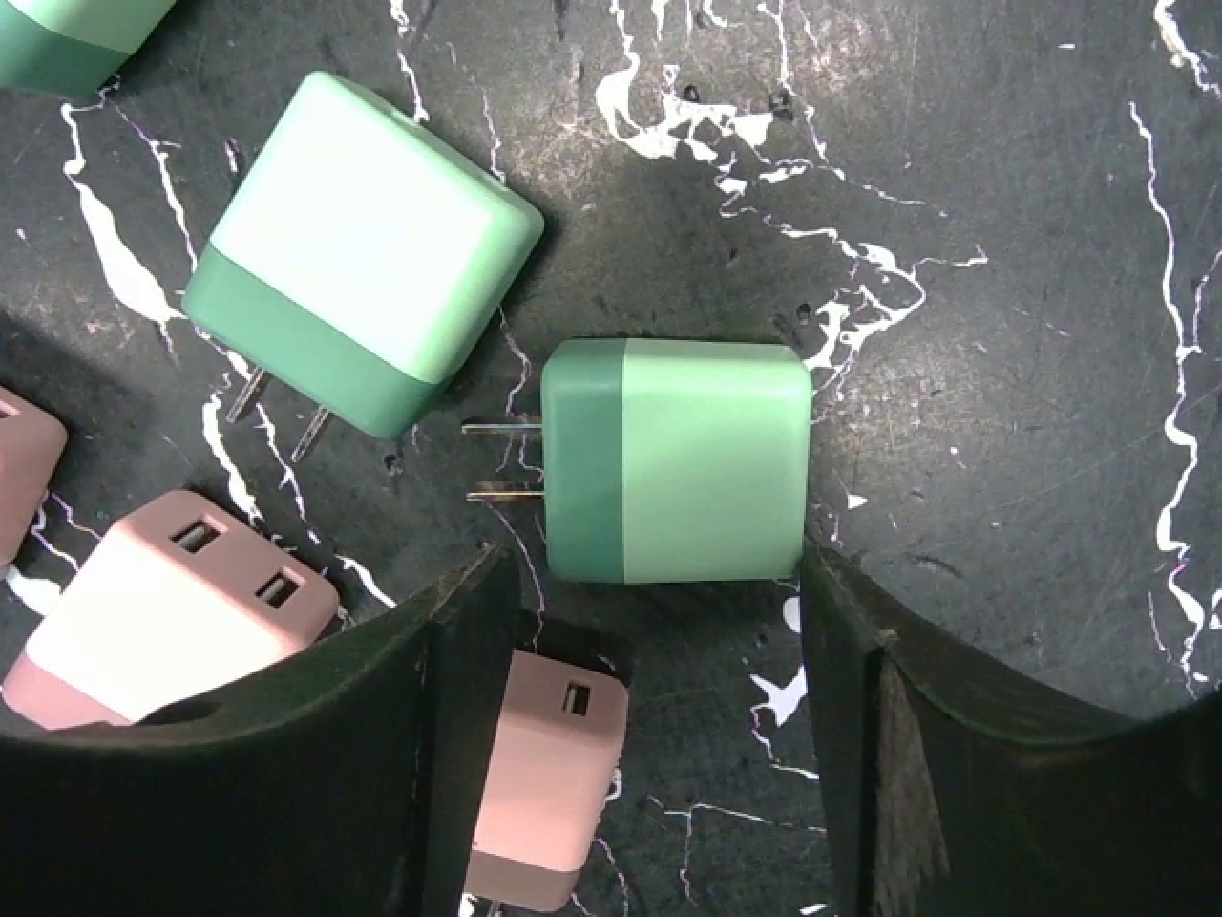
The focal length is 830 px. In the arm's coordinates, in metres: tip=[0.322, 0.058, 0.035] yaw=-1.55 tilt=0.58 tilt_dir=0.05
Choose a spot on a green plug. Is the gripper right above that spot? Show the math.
Green plug: at (373, 239)
Spot straight below the gripper: (654, 564)
Error right in the image ≈ -0.042 m
Error up in the image ≈ 0.057 m
Image right, in the arm's axes = (cos(yaw), sin(yaw)) = (cos(-1.55), sin(-1.55)) = (0.021, -1.000)
Image up, in the arm's axes = (-sin(yaw), cos(yaw)) = (1.000, 0.021)
Move = error right * image right + error up * image up = -0.042 * (0.021, -1.000) + 0.057 * (1.000, 0.021) = (0.056, 0.043) m
Goal = tip + move = (0.322, 0.058) + (0.056, 0.043) = (0.378, 0.101) m
Length of the move = sqrt(0.056^2 + 0.043^2) = 0.071 m
Lined up (within 0.02 m)? 0.071 >= 0.02, so no
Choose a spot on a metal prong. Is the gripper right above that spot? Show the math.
Metal prong: at (306, 440)
Spot straight below the gripper: (654, 564)
Error right in the image ≈ -0.071 m
Error up in the image ≈ 0.017 m
Image right, in the arm's axes = (cos(yaw), sin(yaw)) = (cos(-1.55), sin(-1.55)) = (0.021, -1.000)
Image up, in the arm's axes = (-sin(yaw), cos(yaw)) = (1.000, 0.021)
Move = error right * image right + error up * image up = -0.071 * (0.021, -1.000) + 0.017 * (1.000, 0.021) = (0.016, 0.071) m
Goal = tip + move = (0.322, 0.058) + (0.016, 0.071) = (0.338, 0.129) m
Length of the move = sqrt(0.016^2 + 0.071^2) = 0.073 m
Lined up (within 0.02 m)? 0.073 >= 0.02, so no
